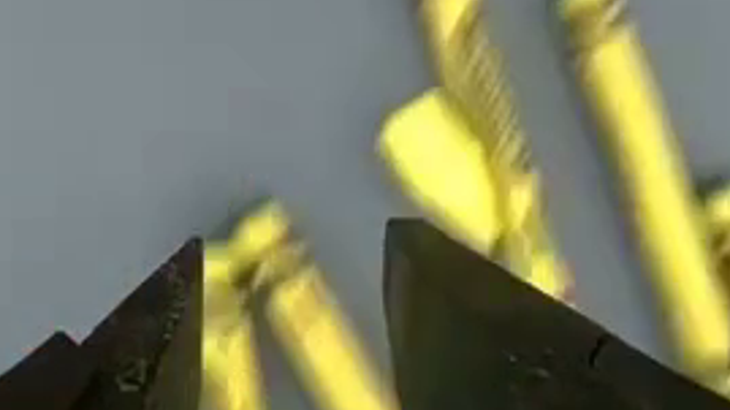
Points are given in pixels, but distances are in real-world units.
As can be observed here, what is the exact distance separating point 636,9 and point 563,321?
0.10 meters

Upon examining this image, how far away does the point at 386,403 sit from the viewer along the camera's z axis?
0.15 metres

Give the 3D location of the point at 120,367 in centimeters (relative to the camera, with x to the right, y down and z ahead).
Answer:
(-1.9, 1.2, 6.7)

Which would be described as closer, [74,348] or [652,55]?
[74,348]

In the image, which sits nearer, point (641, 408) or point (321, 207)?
point (641, 408)

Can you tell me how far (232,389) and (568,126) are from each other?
0.242ft

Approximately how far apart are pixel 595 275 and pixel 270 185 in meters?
0.06

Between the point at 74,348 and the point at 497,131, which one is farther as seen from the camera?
the point at 497,131

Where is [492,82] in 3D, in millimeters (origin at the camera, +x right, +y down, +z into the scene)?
(21, -21, 153)

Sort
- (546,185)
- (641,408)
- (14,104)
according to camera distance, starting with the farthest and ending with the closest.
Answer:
(546,185)
(14,104)
(641,408)

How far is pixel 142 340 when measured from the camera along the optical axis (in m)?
0.07

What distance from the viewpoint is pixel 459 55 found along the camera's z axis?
0.15 meters

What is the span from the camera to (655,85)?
0.17 metres

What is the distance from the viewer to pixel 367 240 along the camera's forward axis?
5.97 inches

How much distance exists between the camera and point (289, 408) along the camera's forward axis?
0.477ft

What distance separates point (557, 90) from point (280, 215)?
2.12 inches

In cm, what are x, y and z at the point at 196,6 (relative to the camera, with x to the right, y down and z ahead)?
(-2.9, -3.4, 14.8)

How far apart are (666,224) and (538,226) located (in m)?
0.02

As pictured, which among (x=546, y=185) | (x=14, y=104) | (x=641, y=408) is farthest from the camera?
(x=546, y=185)

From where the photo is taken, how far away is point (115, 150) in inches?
5.62

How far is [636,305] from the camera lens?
0.16 metres

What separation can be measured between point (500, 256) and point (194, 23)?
64mm

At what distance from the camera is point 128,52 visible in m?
0.14
